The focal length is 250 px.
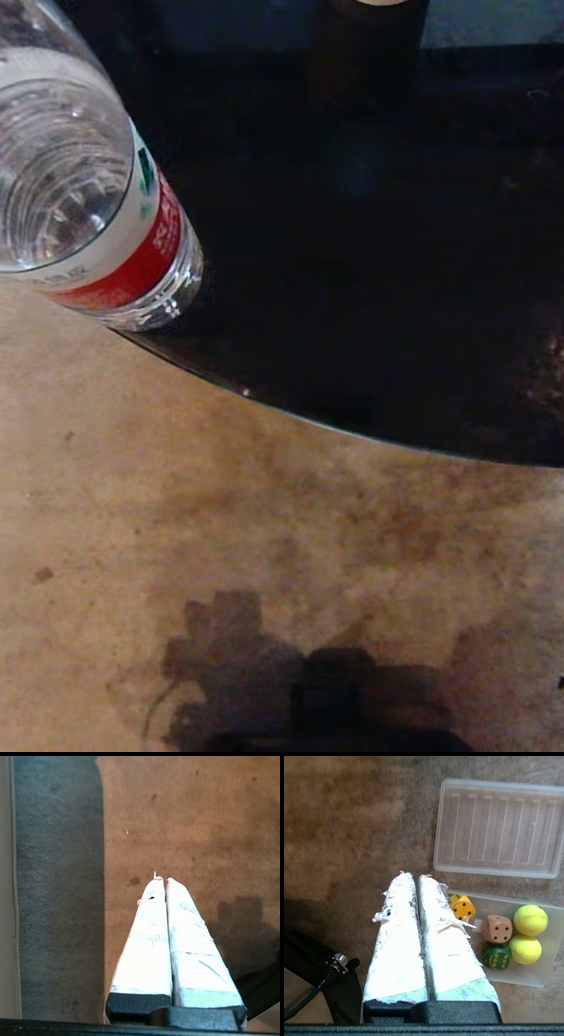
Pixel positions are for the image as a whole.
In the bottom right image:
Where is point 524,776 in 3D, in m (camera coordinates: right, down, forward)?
(0.201, -0.244, 0.535)

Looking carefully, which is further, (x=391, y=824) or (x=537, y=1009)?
(x=537, y=1009)

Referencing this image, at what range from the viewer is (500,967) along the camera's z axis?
57.5cm

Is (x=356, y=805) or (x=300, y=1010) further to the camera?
(x=356, y=805)

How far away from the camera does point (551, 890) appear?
0.600 metres

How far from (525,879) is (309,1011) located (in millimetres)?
506

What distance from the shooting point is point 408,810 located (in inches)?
20.67

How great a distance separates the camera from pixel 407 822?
53.1 centimetres

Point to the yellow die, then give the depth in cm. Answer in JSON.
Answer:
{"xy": [462, 907], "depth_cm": 52.7}

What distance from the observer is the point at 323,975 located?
1.215 feet

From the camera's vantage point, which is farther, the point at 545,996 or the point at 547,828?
the point at 545,996

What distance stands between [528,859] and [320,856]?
456 mm

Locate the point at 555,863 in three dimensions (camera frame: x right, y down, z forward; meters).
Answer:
(0.284, -0.070, 0.582)

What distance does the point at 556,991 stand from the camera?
0.673 m

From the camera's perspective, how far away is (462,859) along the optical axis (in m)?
0.559

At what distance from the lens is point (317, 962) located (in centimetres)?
38.5

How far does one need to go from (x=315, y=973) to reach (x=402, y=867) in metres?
0.288

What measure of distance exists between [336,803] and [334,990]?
1.211 feet

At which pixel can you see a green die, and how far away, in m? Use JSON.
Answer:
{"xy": [496, 956], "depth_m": 0.568}
